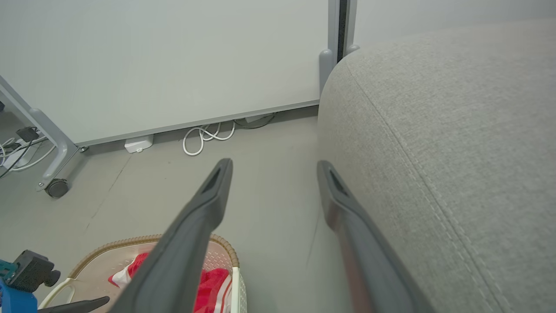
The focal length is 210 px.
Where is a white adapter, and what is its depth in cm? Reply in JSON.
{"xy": [138, 143], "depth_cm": 79.7}
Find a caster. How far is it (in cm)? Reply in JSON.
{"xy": [56, 188], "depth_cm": 67.7}
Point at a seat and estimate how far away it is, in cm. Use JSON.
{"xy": [456, 152], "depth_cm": 15.8}
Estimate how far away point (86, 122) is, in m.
0.712
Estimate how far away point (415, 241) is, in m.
0.151
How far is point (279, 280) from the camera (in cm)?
43.1
